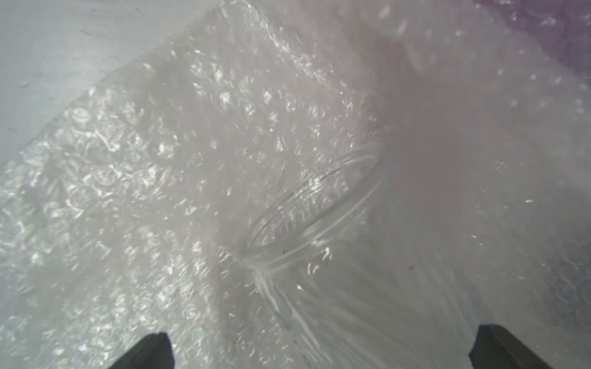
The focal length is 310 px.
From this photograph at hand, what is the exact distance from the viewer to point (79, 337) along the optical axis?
0.133 meters

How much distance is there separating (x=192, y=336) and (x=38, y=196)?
0.086 meters

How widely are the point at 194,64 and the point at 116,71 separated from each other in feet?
0.104

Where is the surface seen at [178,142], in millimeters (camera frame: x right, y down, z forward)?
(-51, -17, 133)

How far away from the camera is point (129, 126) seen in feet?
0.422

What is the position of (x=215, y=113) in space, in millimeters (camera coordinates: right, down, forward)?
(-35, -30, 136)

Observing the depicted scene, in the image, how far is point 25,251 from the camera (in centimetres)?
12.4

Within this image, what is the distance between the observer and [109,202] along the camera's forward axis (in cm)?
13.0

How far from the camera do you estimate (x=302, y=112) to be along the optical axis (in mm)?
144

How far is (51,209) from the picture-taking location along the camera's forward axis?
0.125m

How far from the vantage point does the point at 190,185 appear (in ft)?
0.449

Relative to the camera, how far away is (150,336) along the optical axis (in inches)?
3.51

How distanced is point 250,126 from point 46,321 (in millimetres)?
113

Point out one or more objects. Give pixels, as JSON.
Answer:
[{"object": "clear vase", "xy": [311, 214]}]

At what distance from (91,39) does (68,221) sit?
7.0 cm
